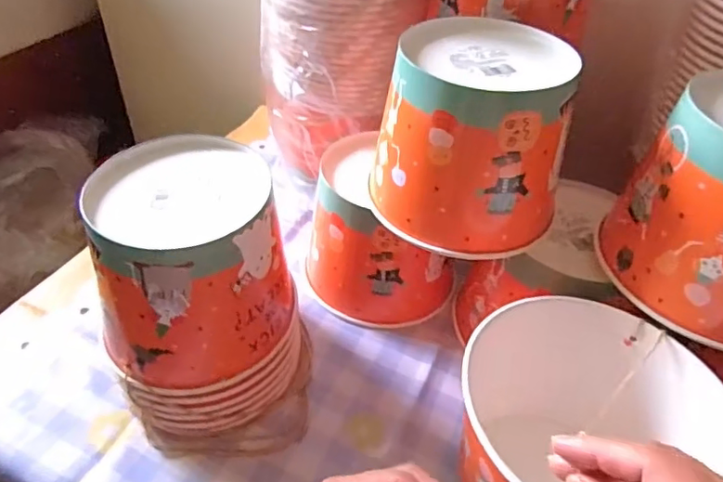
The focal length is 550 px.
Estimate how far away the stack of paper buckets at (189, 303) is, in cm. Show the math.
Opposite edges: (166, 136), (221, 433)
Actual span ≈ 24.3 cm
Span in the image = √((221 − 166)² + (433 − 136)²) = 302 px
Depth = focal length × actual span / span in the image = 550 × 24.3 / 302 = 44.3 cm
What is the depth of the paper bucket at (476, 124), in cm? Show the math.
Opposite edges: (495, 19), (449, 256)
Actual span ≈ 19.1 cm
Span in the image = √((495 − 449)² + (256 − 19)²) = 241 px
Depth = focal length × actual span / span in the image = 550 × 19.1 / 241 = 43.6 cm
